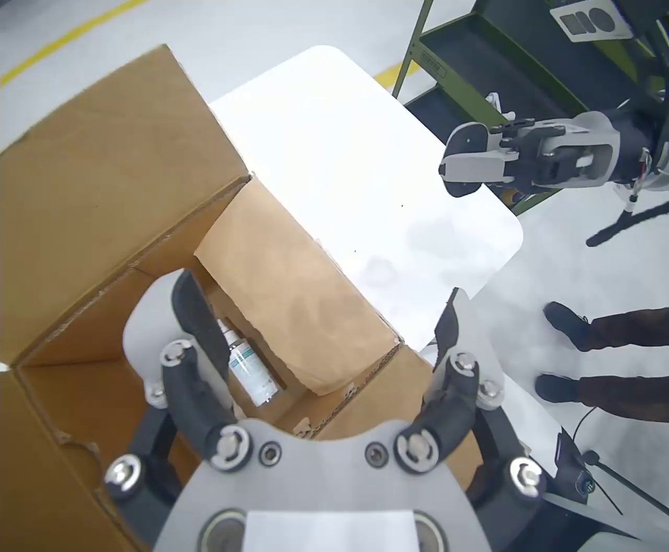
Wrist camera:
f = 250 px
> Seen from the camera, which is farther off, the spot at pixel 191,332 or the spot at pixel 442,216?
The spot at pixel 442,216.
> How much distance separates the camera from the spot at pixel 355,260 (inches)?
16.8 in.
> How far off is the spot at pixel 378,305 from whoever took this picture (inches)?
16.3 in.
